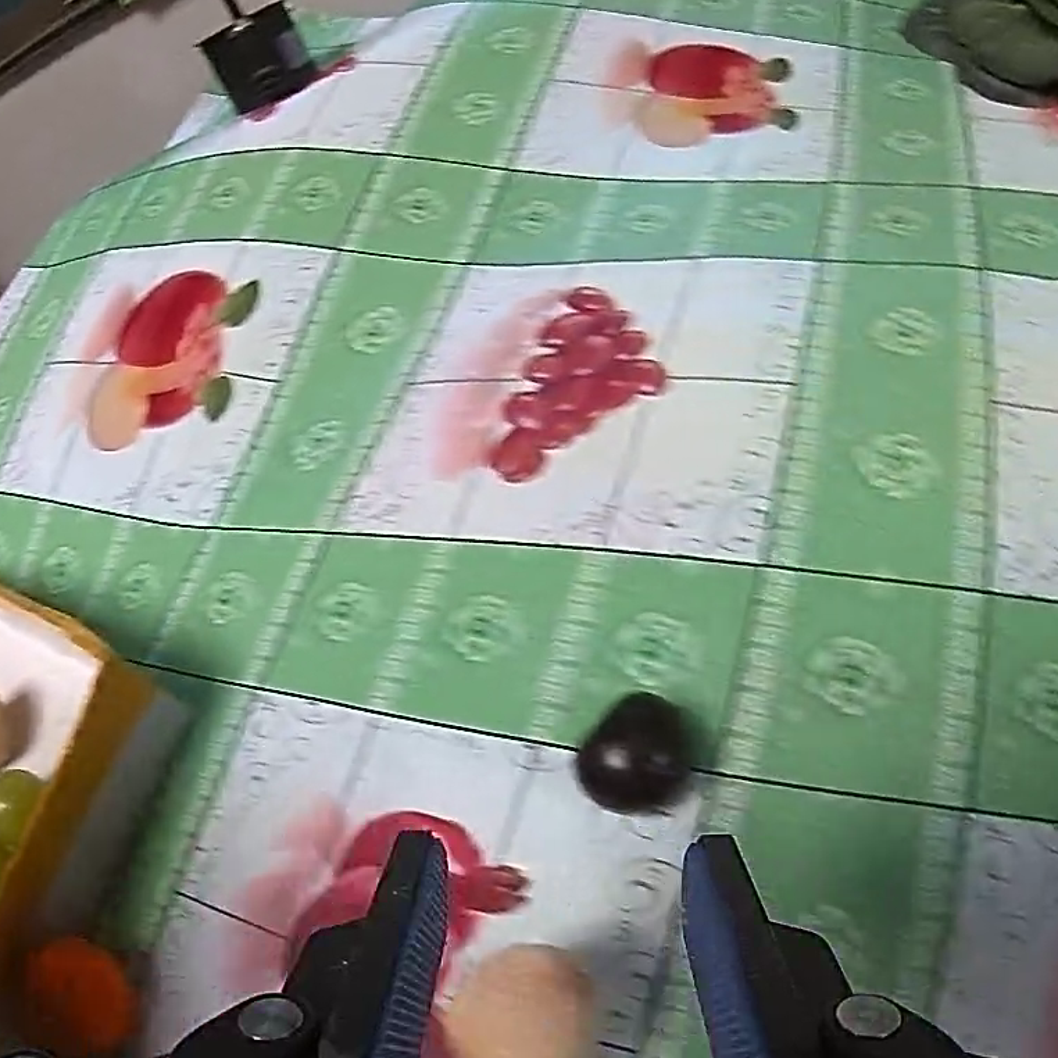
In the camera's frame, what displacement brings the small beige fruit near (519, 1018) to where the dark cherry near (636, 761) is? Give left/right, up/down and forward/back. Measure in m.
right by 0.02 / up by 0.05 / forward by 0.03

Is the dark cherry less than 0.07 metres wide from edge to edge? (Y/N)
Y

